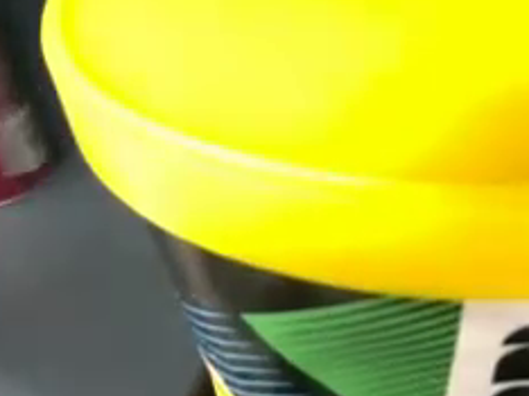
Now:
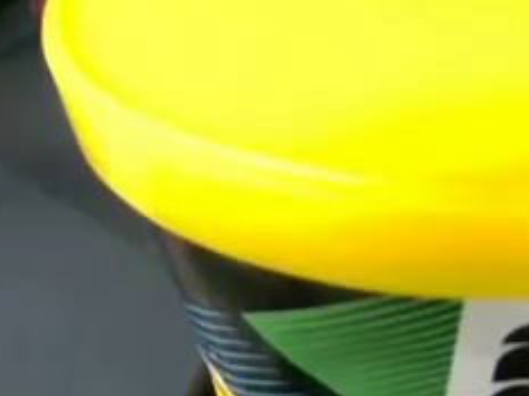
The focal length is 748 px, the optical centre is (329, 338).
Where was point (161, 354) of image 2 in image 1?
out of view
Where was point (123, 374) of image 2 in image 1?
out of view
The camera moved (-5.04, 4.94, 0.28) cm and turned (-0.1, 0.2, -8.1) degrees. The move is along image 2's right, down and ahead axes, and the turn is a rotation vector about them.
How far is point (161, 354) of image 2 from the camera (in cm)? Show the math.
Same point in image 1: out of view, so can't triangulate
Depth by eye ≈ 30.5 cm
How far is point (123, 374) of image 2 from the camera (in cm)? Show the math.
Same point in image 1: out of view, so can't triangulate
Depth by eye ≈ 29.7 cm
